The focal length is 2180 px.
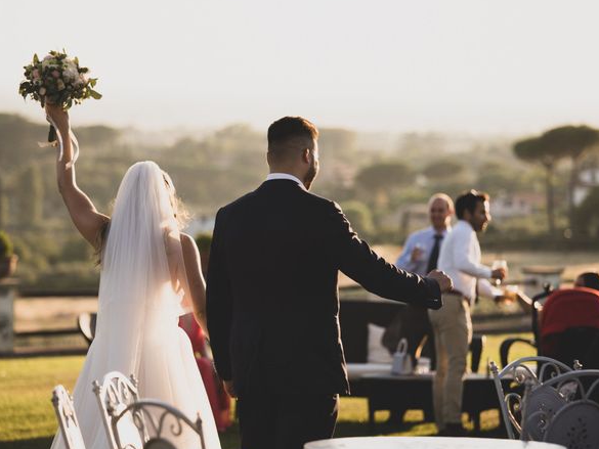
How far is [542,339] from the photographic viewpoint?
498 inches

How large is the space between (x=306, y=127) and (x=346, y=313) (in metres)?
12.3

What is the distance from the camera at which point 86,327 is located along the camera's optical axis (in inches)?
577

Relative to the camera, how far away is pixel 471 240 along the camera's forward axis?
14842 mm

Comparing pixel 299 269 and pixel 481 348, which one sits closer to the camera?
pixel 299 269

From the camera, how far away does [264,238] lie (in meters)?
7.10

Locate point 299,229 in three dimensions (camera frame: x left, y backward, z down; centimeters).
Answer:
(0, -704, 2)

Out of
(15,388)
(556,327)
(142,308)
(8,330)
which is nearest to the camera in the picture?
(142,308)

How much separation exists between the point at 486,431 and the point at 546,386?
8.35 metres

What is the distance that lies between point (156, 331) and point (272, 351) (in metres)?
2.88

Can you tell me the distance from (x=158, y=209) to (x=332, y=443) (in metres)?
3.52

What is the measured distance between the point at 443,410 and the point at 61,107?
599cm

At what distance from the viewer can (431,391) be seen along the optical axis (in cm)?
1632

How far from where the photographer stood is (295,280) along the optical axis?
7004 mm

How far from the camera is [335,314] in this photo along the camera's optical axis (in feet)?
23.3

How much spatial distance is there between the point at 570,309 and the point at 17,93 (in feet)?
13.7

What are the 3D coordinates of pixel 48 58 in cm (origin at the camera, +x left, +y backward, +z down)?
(111, -963, -73)

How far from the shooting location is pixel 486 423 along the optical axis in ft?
55.4

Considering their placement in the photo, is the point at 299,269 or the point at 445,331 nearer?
the point at 299,269

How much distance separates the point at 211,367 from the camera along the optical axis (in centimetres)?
1525

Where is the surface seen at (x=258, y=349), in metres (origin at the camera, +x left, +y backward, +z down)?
(0.13, -7.03, 0.40)

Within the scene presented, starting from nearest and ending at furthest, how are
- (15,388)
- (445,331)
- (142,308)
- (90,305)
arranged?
(142,308) → (445,331) → (15,388) → (90,305)
